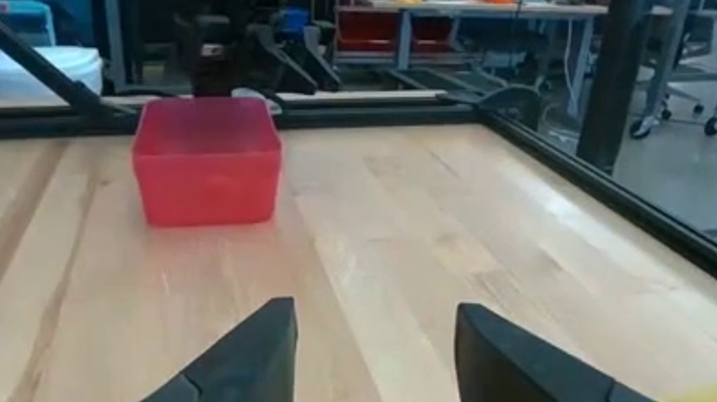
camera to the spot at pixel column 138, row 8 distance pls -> 2511 millimetres
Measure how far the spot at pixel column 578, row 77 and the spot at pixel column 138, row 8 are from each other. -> 2711 millimetres
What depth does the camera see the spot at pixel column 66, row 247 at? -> 456 millimetres
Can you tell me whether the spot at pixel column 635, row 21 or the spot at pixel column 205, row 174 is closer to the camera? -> the spot at pixel column 205, row 174
